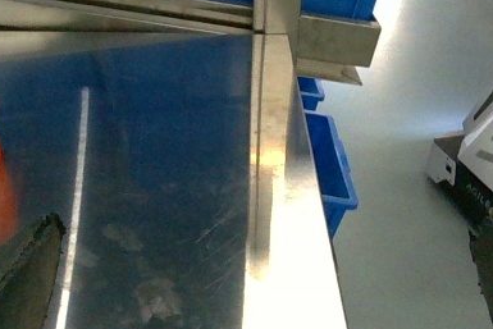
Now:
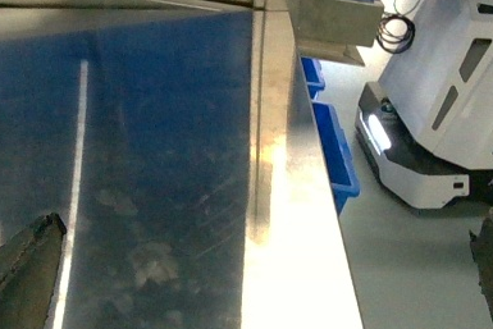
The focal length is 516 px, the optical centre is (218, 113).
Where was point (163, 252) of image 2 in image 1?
[167, 288]
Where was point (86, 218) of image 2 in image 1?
[92, 252]
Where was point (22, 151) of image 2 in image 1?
[30, 183]
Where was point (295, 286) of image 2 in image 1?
[291, 322]
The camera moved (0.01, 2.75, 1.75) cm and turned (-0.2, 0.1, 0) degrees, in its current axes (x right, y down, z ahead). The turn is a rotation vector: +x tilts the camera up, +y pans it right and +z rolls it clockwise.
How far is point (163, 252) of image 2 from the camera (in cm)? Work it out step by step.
In image 1: (167, 288)
Lens distortion: small
With the camera's turn undone = (167, 288) rotated by (0.2, -0.1, 0) degrees = (166, 286)
Parallax in y = 286 - 252 = 34 px
Pixels from centre = 286 - 113 = 173 px
Depth = (focal length * move down - pixels from centre * move ahead) / parallax = (516 * 2.75 - 173 * 1.75) / 34 = (1419 - 302.75) / 34 = 1116.25 / 34 = 32.8 cm
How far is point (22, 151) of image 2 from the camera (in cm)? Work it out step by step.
In image 1: (30, 183)
Lens distortion: small
With the camera's turn undone = (30, 183) rotated by (0.2, -0.1, 0) degrees = (29, 181)
Parallax in y = 181 - 151 = 30 px
Pixels from centre = 181 - 113 = 68 px
Depth = (focal length * move down - pixels from centre * move ahead) / parallax = (516 * 2.75 - 68 * 1.75) / 30 = (1419 - 119) / 30 = 1300 / 30 = 43.3 cm
